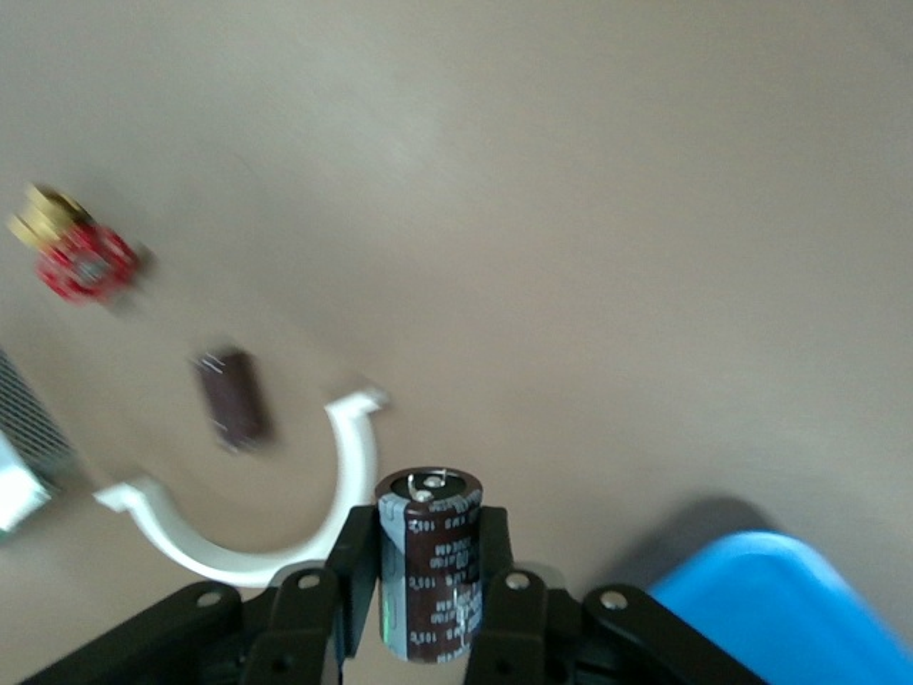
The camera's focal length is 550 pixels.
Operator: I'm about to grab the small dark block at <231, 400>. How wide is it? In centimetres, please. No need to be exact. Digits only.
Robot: 3
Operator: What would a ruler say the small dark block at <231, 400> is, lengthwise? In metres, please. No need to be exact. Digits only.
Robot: 0.06
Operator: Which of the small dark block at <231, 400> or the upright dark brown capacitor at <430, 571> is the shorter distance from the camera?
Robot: upright dark brown capacitor
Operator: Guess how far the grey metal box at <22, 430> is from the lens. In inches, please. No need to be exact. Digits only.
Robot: 14
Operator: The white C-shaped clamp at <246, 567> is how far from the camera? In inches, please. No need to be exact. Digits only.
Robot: 14
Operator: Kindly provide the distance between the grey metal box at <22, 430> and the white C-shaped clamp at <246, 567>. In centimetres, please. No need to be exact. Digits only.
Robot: 17
